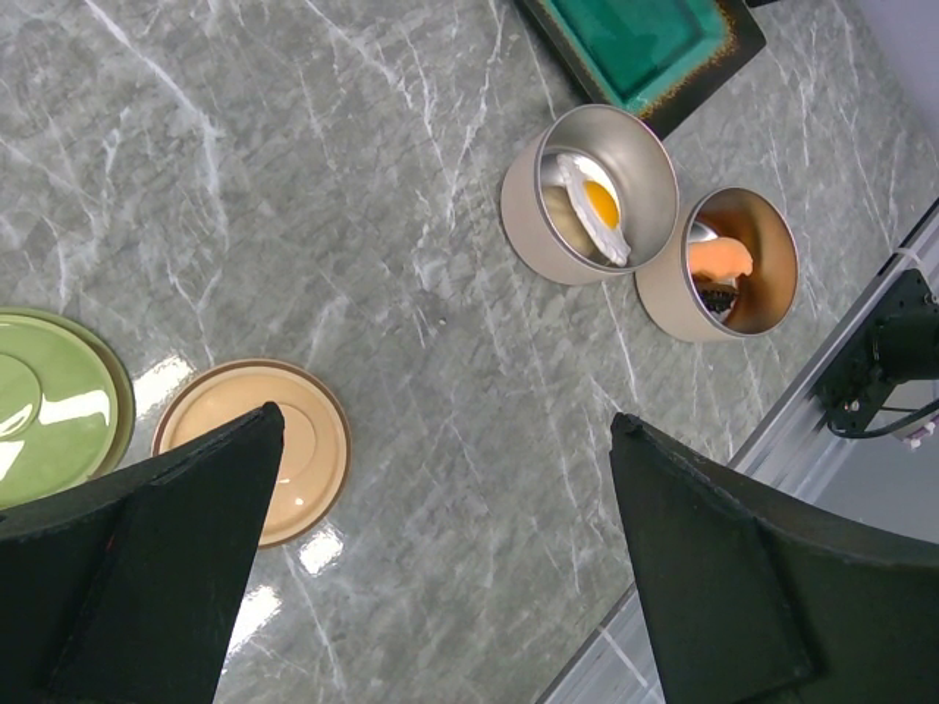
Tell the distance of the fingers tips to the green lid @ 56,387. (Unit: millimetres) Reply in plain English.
The gap from the gripper tips to the green lid @ 56,387 is around 266 mm.
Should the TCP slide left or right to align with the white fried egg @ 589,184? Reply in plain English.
Relative to my fingers, the white fried egg @ 589,184 is on my right.
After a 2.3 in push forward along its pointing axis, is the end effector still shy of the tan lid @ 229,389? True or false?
true
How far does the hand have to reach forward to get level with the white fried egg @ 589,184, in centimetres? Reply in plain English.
The white fried egg @ 589,184 lies ahead of the gripper tips, along the gripper axis, by 27 cm.
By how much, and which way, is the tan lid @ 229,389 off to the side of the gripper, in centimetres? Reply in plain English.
The off-center distance of the tan lid @ 229,389 from the gripper centerline is 14 cm left.
